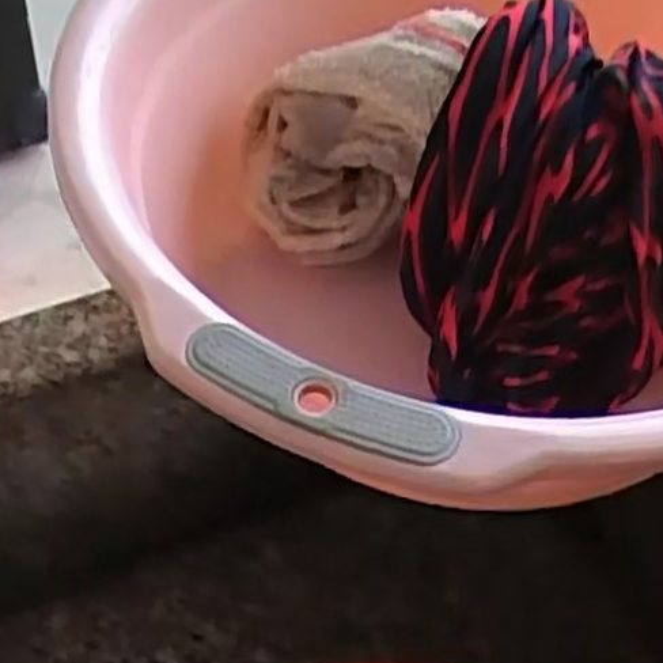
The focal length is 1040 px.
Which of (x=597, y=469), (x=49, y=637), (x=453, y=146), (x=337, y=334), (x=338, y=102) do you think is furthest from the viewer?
(x=49, y=637)

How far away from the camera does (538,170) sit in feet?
1.285

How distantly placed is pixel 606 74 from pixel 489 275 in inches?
3.46

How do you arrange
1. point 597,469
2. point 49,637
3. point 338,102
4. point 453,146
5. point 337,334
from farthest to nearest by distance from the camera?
1. point 49,637
2. point 337,334
3. point 338,102
4. point 453,146
5. point 597,469

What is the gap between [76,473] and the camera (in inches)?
20.36

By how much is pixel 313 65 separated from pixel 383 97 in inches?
1.95

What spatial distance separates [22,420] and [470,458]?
0.253 metres

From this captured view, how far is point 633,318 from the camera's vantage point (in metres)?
0.404

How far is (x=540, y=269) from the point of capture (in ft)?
1.327

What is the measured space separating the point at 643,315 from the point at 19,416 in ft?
0.885

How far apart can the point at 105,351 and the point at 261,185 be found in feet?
0.318

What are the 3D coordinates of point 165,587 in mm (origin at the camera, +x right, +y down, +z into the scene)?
(-98, 150, 600)

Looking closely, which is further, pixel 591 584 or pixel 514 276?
pixel 591 584

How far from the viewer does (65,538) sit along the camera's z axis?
0.561 meters

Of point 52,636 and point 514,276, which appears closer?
point 514,276

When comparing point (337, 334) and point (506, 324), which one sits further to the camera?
point (337, 334)

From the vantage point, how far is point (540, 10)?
41.4cm

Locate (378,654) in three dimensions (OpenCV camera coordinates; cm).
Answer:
(2.7, 18.7, 58.6)

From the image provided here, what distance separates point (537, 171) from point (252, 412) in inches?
6.37

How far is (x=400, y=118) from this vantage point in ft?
1.353

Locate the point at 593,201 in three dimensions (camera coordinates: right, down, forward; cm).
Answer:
(9.9, -4.9, 39.6)

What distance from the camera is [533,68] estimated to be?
389 mm

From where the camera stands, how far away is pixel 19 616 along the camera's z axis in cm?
58.2
